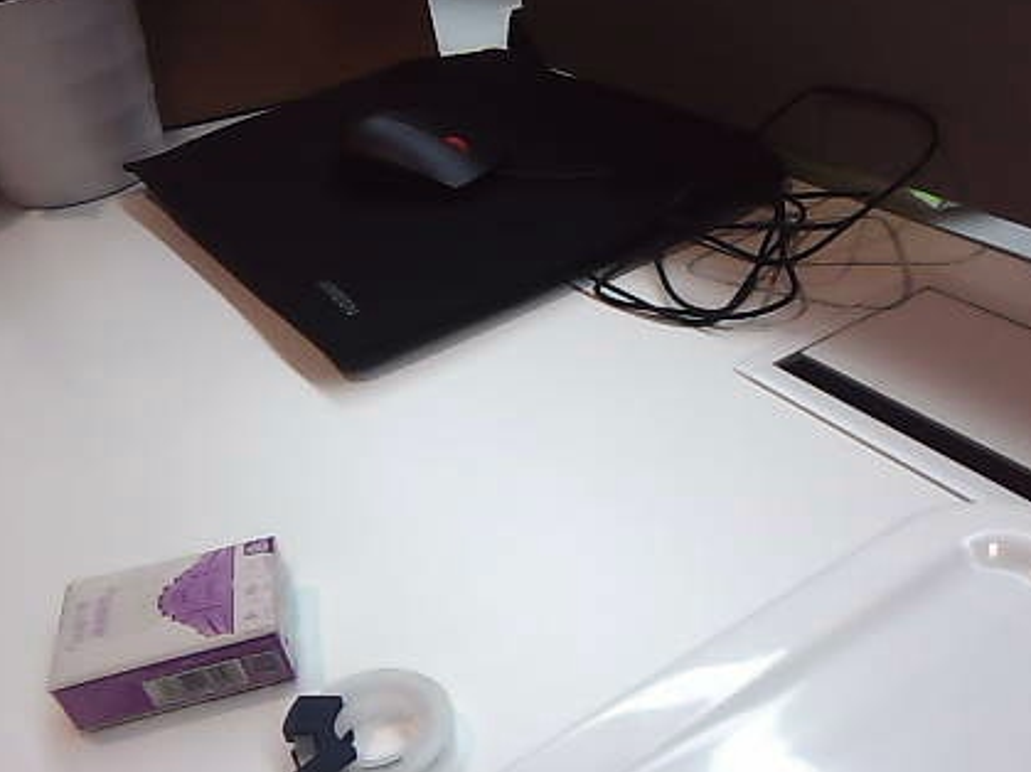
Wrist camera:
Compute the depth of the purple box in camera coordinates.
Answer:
Around 36.4 cm.
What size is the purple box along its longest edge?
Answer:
Around 7.7 cm.
